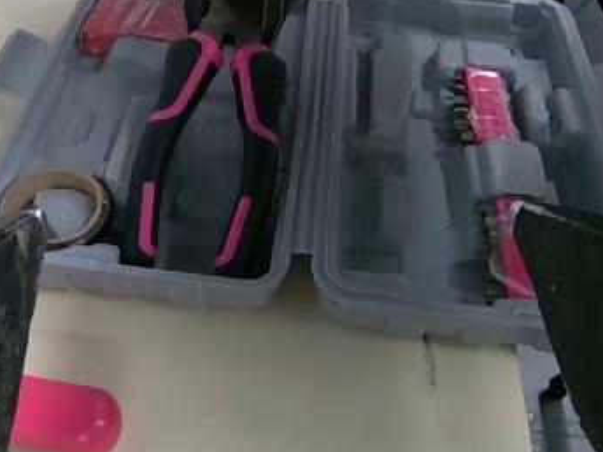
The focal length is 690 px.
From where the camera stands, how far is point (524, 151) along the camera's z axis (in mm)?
278

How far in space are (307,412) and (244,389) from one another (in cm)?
2.1

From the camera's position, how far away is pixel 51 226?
0.809ft

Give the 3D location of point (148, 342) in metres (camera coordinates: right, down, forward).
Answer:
(-0.051, 0.039, 0.231)

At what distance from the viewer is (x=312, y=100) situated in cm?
29.5

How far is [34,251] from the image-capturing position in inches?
3.77

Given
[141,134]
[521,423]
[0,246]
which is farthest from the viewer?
[141,134]

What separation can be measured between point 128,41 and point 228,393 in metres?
0.173

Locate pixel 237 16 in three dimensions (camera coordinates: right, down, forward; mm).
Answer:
(-29, -96, 310)

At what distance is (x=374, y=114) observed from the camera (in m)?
0.298

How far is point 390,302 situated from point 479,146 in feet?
0.270

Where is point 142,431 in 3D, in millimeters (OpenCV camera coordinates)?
(-48, 63, 213)

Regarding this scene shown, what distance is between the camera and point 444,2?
347mm

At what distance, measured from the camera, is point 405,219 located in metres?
0.262

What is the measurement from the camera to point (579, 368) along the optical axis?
3.66 inches

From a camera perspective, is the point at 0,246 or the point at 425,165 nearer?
the point at 0,246

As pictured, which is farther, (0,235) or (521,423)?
(521,423)

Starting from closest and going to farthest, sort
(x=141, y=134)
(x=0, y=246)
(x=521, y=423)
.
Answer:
1. (x=0, y=246)
2. (x=521, y=423)
3. (x=141, y=134)

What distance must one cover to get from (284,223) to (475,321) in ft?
0.231

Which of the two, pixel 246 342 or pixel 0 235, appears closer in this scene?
pixel 0 235

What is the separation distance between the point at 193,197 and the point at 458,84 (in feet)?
0.428

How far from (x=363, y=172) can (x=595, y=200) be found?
0.084 metres

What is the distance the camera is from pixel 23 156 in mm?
267
